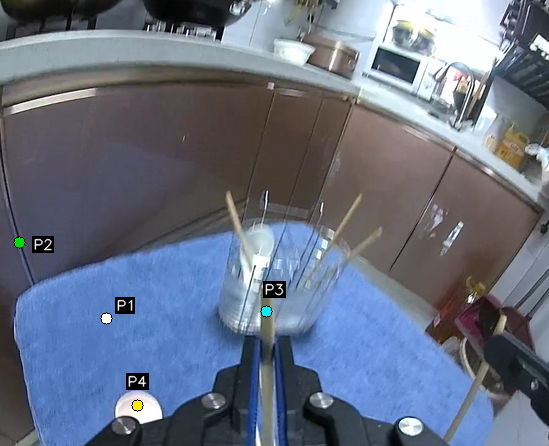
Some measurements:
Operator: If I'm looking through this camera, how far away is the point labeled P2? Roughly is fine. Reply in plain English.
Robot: It's about 28 centimetres away.
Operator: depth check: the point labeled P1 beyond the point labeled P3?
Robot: yes
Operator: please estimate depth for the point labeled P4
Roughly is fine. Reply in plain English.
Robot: Estimated at 22 centimetres.
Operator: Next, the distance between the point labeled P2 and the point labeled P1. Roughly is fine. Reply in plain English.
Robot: I'd say 17 centimetres.
